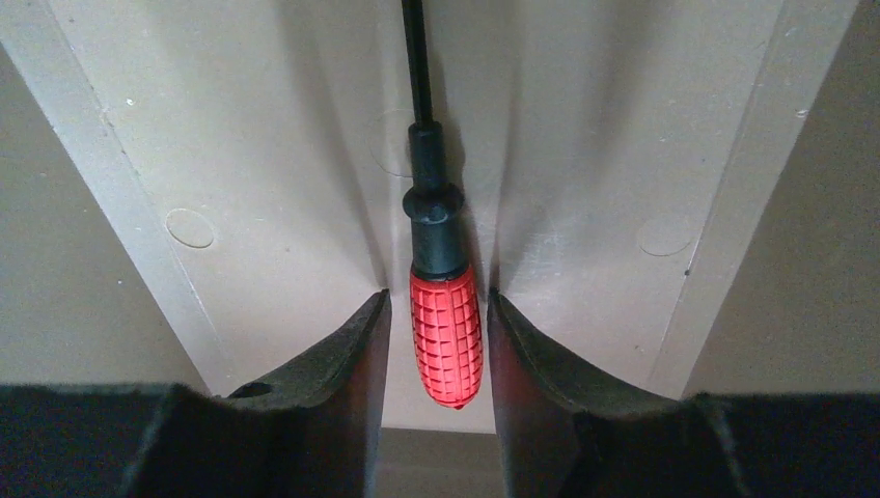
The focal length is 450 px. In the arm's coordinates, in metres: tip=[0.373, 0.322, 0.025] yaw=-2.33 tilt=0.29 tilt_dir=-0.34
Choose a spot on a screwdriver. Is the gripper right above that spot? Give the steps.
Screwdriver: at (447, 336)
Going straight down, the gripper lands at: (439, 299)
Error right in the picture ≈ 0.004 m
Error up in the picture ≈ -0.002 m
Picture right, in the arm's axes = (cos(yaw), sin(yaw)) = (cos(-2.33), sin(-2.33)) = (-0.688, -0.725)
Picture up, in the arm's axes = (-sin(yaw), cos(yaw)) = (0.725, -0.688)
Move = error right × picture right + error up × picture up = 0.004 × (-0.688, -0.725) + (-0.002) × (0.725, -0.688) = (-0.004, -0.002) m
Target = tip + move = (0.373, 0.322) + (-0.004, -0.002) = (0.369, 0.320) m
Distance to move = √((-0.004)² + (-0.002)²) = 0.004 m
Lined up (within 0.02 m)? 0.004 < 0.02, so yes
